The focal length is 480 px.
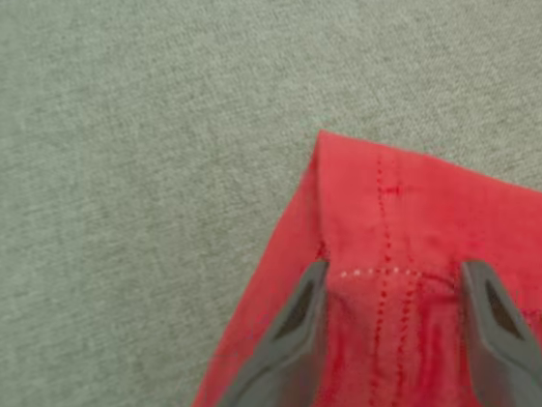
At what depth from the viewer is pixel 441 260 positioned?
9.7 cm

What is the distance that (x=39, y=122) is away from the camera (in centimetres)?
13.4

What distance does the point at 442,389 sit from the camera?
0.085 metres

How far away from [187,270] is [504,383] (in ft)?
0.223

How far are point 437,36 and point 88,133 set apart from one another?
0.312 feet

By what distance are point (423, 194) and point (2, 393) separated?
9.4 cm

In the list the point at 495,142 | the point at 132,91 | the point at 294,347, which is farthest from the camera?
the point at 132,91

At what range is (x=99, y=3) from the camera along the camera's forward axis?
15.6 centimetres

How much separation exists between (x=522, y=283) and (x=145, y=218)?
3.35 inches

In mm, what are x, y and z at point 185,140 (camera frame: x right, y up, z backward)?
(-20, 15, -124)

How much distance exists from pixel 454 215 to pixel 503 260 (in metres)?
0.015

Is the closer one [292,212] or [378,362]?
[378,362]

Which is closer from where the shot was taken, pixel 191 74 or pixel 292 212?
pixel 292 212

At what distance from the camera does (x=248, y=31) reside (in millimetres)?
140

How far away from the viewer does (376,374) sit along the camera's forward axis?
89 mm

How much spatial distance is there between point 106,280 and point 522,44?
12.2cm

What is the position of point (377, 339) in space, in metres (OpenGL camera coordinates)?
(0.021, -0.027, -0.092)

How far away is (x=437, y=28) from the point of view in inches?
5.18

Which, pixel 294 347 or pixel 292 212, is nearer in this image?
pixel 294 347

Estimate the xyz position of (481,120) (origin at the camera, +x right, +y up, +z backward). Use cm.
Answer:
(5.3, 2.2, -11.4)

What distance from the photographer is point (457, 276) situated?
0.095 metres

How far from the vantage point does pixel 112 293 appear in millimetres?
108

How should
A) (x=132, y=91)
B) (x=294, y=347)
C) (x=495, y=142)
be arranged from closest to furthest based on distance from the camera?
1. (x=294, y=347)
2. (x=495, y=142)
3. (x=132, y=91)
